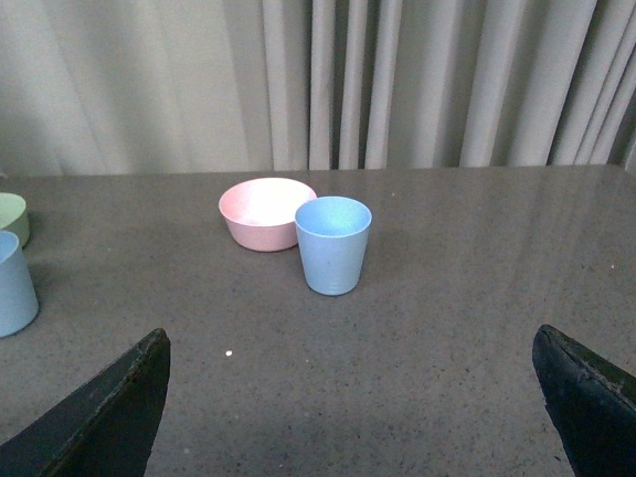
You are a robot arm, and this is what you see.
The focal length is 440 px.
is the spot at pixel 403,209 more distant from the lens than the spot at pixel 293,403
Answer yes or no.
yes

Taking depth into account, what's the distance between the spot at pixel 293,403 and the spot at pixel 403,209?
13.2 inches

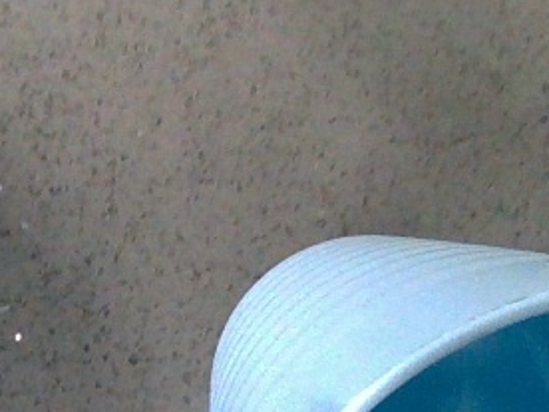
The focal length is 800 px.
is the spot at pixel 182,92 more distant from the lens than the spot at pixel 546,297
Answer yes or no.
yes

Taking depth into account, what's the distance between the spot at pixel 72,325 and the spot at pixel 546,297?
7.7 inches

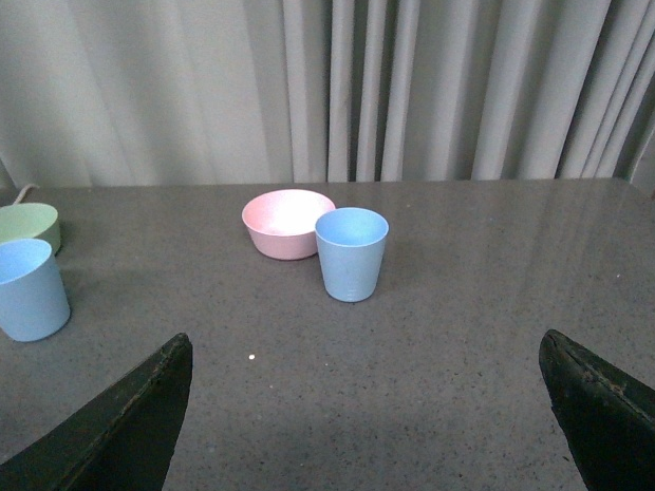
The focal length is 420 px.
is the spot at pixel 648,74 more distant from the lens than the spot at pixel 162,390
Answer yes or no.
yes

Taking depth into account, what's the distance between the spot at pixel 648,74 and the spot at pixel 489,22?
9.3 inches

